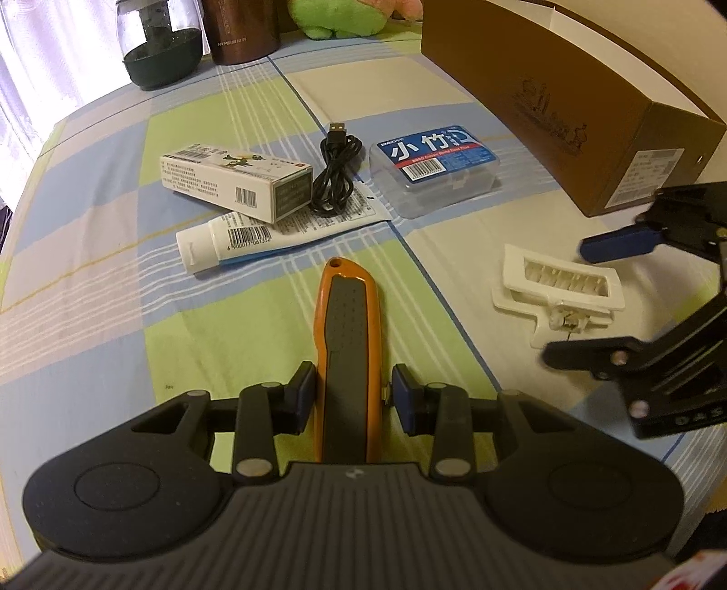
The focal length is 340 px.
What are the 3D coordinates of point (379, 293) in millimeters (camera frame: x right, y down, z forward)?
(15, 3, 199)

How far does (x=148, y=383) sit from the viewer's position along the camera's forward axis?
16.6 centimetres

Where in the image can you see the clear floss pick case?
(432, 170)

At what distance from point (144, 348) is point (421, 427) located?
0.553 ft

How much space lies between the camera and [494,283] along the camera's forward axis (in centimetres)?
20.0

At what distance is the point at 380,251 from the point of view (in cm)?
21.5

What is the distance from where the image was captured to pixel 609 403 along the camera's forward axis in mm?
155

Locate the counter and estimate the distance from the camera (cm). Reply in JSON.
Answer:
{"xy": [91, 318], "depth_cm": 18.7}

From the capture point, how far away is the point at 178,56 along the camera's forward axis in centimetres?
34.3

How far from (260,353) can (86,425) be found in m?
0.128

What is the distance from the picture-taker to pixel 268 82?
0.349 m

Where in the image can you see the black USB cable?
[336,175]

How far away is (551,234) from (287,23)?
0.522 metres

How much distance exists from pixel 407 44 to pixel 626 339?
1.637ft

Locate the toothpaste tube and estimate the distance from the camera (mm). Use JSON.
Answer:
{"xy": [218, 245], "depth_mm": 191}

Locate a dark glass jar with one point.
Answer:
(159, 50)

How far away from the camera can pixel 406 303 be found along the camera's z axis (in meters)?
0.195

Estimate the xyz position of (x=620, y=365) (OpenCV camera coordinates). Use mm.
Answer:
(116, 33, 111)

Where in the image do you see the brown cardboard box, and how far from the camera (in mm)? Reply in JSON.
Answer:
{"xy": [559, 100], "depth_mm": 209}

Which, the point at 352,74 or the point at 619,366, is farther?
the point at 352,74

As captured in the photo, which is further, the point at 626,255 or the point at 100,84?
the point at 100,84

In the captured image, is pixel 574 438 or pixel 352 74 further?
pixel 352 74

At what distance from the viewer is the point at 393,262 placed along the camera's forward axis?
0.210m
